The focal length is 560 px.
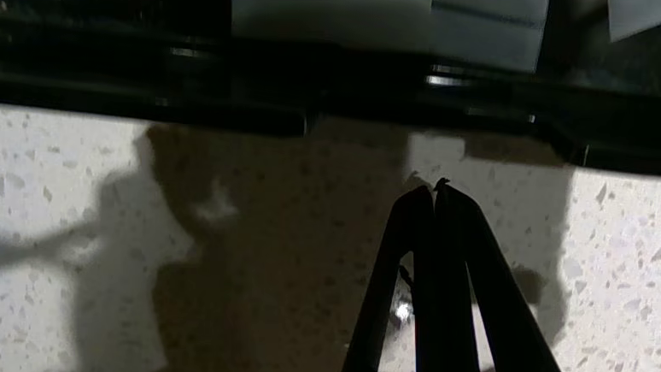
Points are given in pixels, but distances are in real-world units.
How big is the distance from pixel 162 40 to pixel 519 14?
7.4 centimetres

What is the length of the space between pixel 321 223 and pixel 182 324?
0.057 m

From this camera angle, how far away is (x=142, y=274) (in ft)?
0.558

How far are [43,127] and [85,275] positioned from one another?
0.045 metres

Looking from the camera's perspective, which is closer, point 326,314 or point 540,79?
point 540,79

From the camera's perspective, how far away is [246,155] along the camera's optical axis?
15.3 cm

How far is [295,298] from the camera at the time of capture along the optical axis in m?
0.170

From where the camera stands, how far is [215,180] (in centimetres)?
15.7

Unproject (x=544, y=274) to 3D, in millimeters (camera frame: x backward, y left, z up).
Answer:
(-160, -65, -27)

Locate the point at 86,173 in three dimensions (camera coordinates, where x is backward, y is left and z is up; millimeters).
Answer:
(-158, 66, 3)

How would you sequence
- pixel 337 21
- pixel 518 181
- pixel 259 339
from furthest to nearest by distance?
pixel 259 339, pixel 518 181, pixel 337 21

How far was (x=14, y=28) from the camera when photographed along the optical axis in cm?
12.5

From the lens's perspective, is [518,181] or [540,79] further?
[518,181]

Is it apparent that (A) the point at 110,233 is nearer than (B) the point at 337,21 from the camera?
No

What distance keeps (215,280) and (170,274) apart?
0.013 metres

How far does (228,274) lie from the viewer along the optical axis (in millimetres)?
168

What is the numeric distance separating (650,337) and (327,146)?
0.120 meters

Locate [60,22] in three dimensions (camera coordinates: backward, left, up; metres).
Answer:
(-0.124, 0.056, 0.034)

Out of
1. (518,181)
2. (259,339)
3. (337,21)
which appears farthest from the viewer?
(259,339)

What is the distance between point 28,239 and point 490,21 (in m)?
0.140

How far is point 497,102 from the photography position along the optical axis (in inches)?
4.36

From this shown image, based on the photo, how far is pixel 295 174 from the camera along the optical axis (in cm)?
15.5

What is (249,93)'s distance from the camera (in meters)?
0.098
